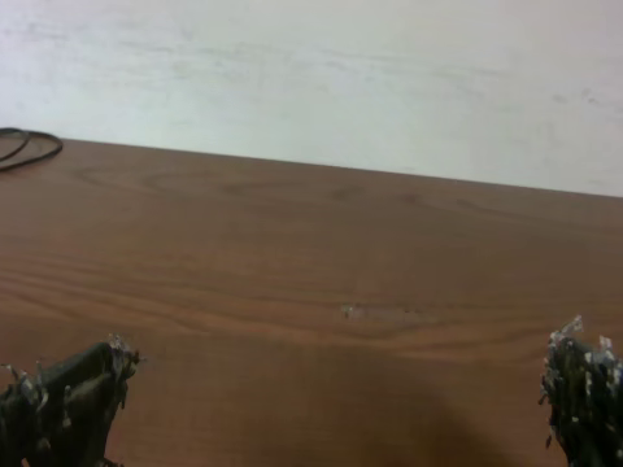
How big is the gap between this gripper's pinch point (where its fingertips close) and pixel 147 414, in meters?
0.216

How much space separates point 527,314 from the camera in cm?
36.5

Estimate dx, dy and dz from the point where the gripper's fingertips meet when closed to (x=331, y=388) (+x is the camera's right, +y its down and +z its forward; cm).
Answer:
(1.0, 7.2, 19.5)

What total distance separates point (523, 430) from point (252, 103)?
49.0 centimetres

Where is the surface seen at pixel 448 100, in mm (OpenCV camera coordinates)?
(182, -177, 552)

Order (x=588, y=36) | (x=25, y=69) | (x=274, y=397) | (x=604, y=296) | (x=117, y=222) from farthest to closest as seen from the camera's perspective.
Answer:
1. (x=25, y=69)
2. (x=588, y=36)
3. (x=117, y=222)
4. (x=604, y=296)
5. (x=274, y=397)

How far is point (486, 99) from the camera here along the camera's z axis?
1.790 ft

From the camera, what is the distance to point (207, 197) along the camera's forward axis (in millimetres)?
510

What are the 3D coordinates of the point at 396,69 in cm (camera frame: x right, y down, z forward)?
(11.0, -21.3, 53.9)

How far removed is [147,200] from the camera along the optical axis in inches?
19.45

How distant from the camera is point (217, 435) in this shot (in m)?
0.257

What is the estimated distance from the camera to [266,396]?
0.282 metres

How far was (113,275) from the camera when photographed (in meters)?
0.377

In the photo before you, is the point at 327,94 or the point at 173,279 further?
the point at 327,94

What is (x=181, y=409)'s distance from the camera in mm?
270

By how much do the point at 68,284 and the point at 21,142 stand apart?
370 millimetres

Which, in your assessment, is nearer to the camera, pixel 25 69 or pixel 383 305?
pixel 383 305

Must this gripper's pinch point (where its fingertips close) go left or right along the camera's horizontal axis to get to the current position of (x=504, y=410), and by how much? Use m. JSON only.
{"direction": "right", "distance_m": 0.128}

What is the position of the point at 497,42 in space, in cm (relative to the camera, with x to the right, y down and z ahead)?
(23.1, -23.8, 51.0)

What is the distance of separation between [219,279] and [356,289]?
123 mm

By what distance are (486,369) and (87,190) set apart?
46.7 cm

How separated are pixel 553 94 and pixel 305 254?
39.7 cm

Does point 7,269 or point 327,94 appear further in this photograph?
point 327,94

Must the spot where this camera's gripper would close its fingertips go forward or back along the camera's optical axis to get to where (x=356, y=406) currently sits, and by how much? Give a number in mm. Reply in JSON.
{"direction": "forward", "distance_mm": 184}

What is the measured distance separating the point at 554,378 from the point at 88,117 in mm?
673

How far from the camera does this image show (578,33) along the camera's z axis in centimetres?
49.5

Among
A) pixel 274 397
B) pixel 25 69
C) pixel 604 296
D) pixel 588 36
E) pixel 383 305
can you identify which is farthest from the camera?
pixel 25 69
